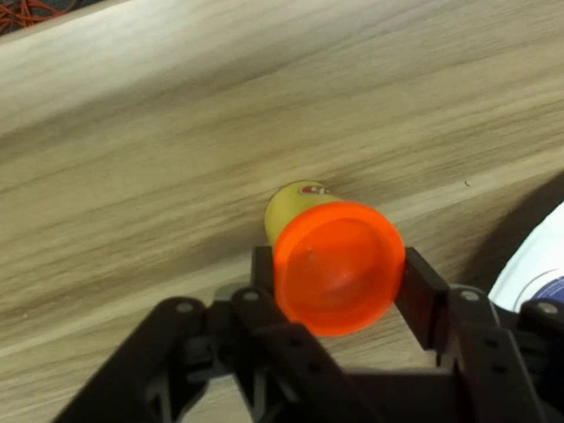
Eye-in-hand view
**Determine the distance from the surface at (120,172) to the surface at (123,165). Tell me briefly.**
Roughly 0.3 centimetres in a straight line.

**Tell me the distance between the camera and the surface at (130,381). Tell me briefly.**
Estimated at 8.8 centimetres.

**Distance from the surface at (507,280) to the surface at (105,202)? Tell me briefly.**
About 19.0 centimetres.

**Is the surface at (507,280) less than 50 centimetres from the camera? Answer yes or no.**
yes

